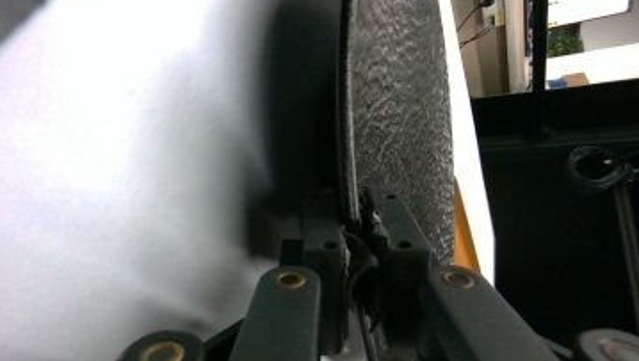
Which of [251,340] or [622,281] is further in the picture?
[622,281]

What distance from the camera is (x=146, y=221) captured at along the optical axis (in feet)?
0.267

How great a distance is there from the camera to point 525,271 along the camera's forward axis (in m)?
1.137

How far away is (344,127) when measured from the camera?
0.096 metres

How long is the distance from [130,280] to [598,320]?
1259mm

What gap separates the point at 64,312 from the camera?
6.6 cm

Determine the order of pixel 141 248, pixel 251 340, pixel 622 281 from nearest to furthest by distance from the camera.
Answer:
pixel 251 340, pixel 141 248, pixel 622 281

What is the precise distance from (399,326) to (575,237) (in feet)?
4.026

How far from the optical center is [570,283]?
3.477ft

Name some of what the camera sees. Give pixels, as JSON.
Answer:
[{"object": "plate", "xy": [403, 130]}]

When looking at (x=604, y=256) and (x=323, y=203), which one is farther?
(x=604, y=256)

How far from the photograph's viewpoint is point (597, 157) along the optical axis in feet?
3.384

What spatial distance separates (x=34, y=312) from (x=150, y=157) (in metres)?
0.035

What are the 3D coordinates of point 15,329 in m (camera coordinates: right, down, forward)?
(-0.048, 0.024, 0.059)

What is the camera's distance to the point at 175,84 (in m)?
0.089

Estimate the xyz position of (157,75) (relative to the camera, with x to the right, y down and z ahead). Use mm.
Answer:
(-36, -23, 85)

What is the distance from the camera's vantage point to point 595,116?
1104 mm

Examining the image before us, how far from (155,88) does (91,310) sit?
1.85 inches
